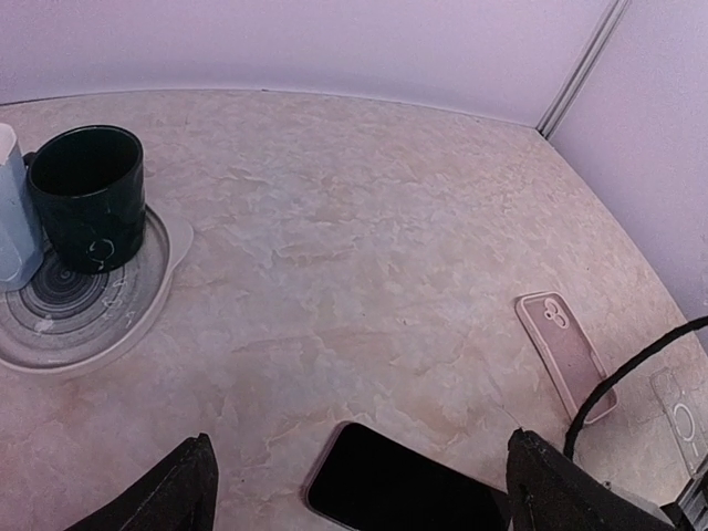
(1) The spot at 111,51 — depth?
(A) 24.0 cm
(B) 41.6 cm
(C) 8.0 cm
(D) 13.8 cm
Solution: (B)
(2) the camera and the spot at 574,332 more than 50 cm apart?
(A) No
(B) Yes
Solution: (A)
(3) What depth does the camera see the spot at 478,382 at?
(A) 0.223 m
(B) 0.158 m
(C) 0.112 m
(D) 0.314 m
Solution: (D)
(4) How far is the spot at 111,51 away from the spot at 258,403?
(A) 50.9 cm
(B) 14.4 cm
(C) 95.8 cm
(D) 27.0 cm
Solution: (A)
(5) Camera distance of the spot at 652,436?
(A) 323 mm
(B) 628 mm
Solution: (A)
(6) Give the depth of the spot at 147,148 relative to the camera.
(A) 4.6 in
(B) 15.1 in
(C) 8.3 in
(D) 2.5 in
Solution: (B)
